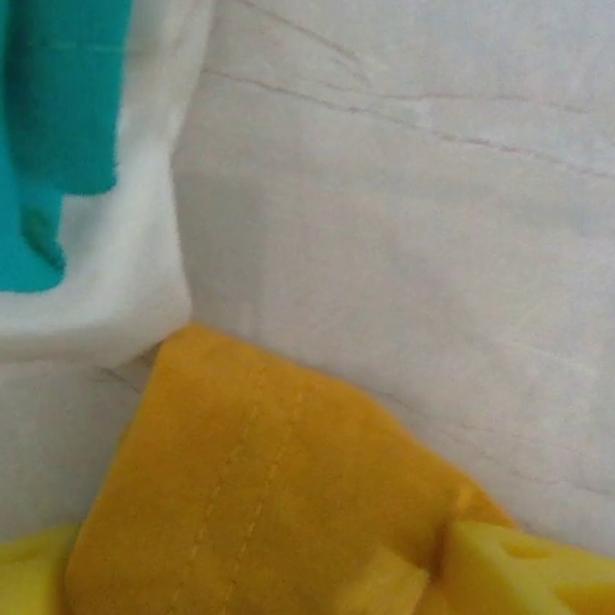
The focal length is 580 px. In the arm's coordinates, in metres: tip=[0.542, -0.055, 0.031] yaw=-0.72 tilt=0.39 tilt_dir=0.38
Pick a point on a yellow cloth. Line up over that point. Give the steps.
Yellow cloth: pixel (261, 542)
Spot straight below the gripper: (271, 553)
Error right in the picture ≈ -0.002 m
Error up in the picture ≈ 0.006 m
Picture right, in the arm's axes = (cos(yaw), sin(yaw)) = (cos(-0.72), sin(-0.72)) = (0.752, -0.659)
Picture up, in the arm's axes = (-sin(yaw), cos(yaw)) = (0.659, 0.752)
Move = error right × picture right + error up × picture up = -0.002 × (0.752, -0.659) + 0.006 × (0.659, 0.752) = (0.002, 0.006) m
Target = tip + move = (0.542, -0.055) + (0.002, 0.006) = (0.544, -0.049) m
Length of the move = √(0.002² + 0.006²) = 0.006 m
Lined up before the move (within 0.02 m)? 0.006 < 0.02, so yes
